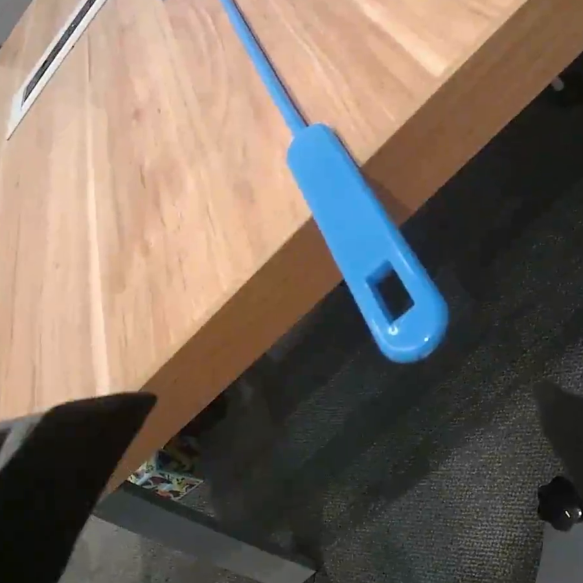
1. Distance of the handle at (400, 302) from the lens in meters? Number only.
0.178
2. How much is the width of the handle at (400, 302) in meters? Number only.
0.022
